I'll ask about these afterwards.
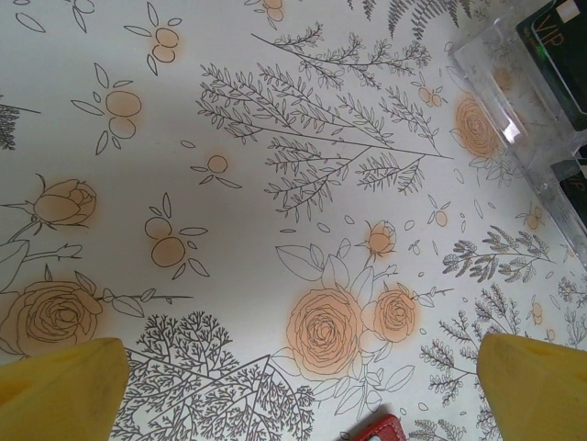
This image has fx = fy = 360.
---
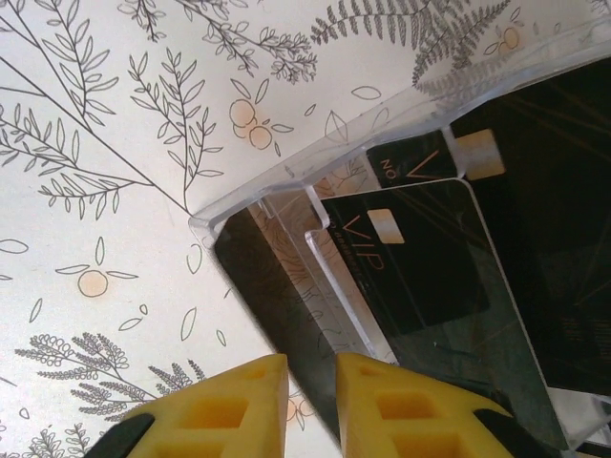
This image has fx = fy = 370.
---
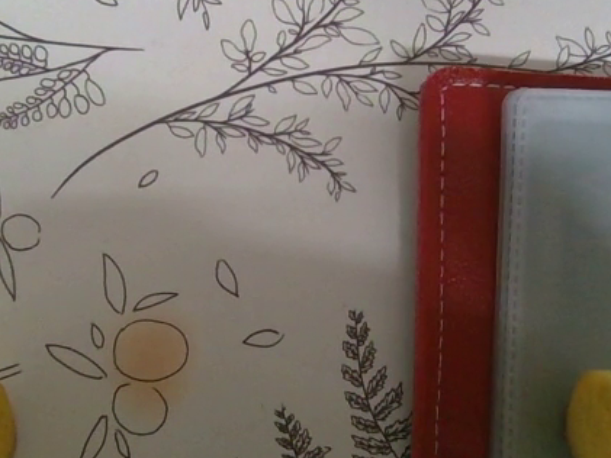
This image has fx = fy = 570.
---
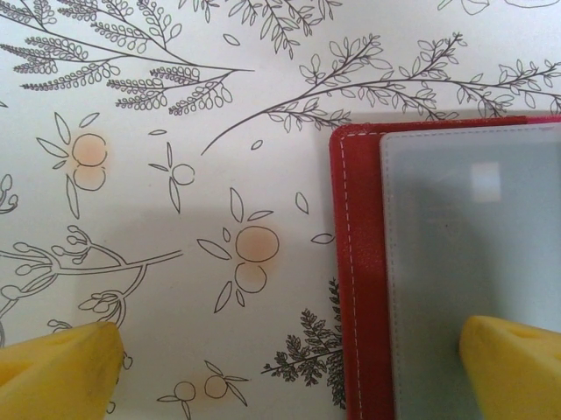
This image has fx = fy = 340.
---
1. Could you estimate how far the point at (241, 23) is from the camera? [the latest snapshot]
Roughly 4.1 inches.
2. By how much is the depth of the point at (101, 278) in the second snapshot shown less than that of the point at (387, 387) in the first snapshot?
1.9 inches.
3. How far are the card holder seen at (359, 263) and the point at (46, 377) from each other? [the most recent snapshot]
Roughly 3.0 inches.
